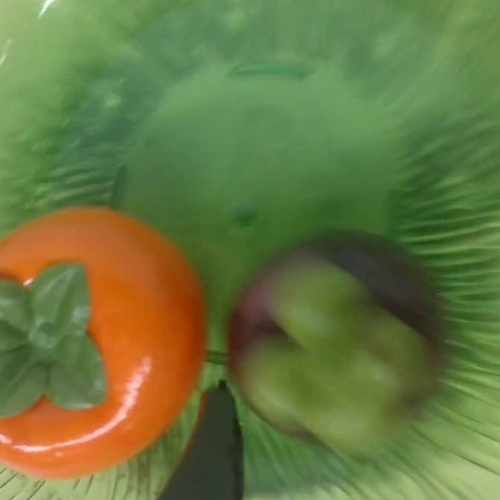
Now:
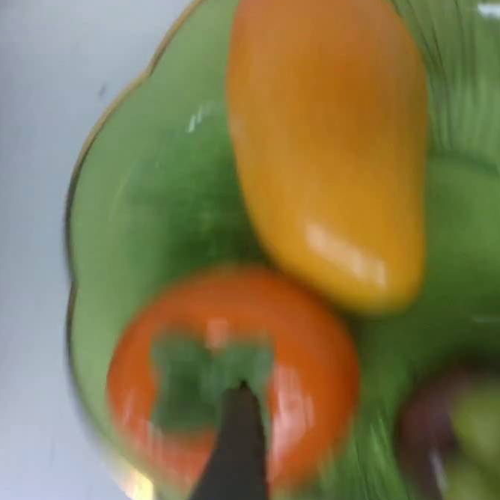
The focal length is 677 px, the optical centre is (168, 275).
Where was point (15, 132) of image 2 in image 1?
out of view
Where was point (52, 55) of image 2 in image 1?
out of view
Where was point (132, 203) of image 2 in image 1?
out of view
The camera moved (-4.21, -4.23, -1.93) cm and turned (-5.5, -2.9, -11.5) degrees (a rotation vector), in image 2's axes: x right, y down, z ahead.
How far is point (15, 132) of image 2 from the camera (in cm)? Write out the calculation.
Match in image 1: out of view, so can't triangulate
Depth ≈ 33.4 cm
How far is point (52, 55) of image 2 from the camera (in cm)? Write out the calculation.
Match in image 1: out of view, so can't triangulate
Depth ≈ 32.6 cm
